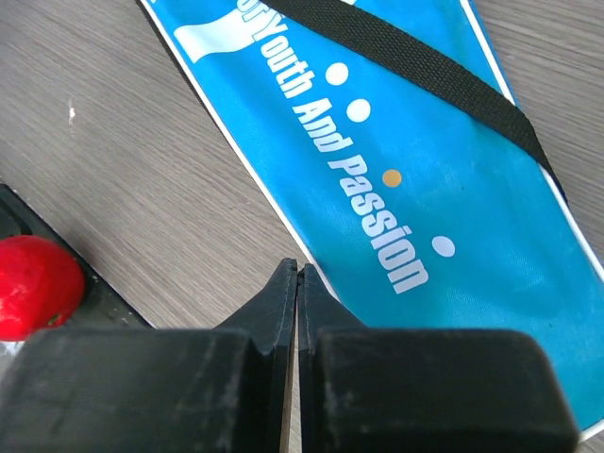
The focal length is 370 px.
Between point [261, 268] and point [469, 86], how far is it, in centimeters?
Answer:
15.9
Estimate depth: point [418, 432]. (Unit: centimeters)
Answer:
2.9
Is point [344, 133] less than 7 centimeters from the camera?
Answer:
no
